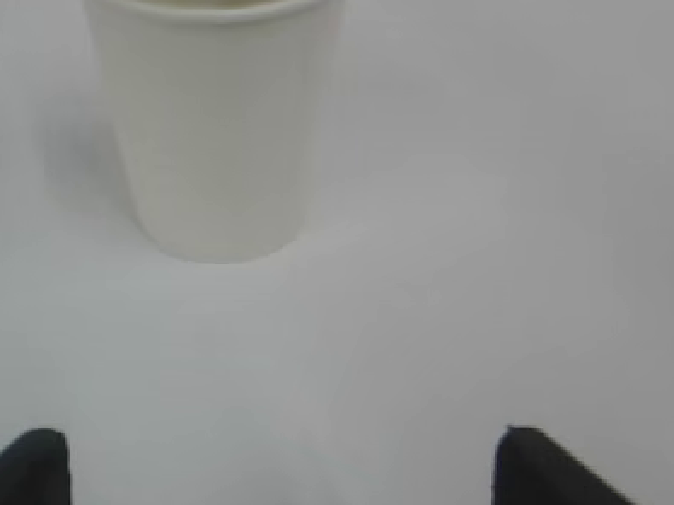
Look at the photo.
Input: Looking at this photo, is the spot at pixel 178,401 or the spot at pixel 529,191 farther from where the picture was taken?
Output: The spot at pixel 529,191
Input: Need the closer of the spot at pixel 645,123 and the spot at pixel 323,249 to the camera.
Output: The spot at pixel 323,249
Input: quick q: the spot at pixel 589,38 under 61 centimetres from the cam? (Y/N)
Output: Y
